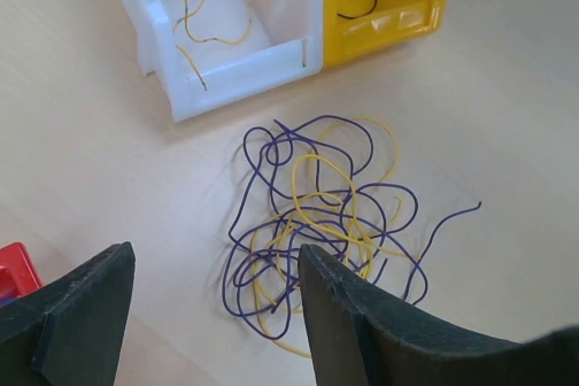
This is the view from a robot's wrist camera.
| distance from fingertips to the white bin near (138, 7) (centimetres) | 19.7 |
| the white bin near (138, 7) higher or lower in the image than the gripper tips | higher |
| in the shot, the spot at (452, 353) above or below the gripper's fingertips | below |
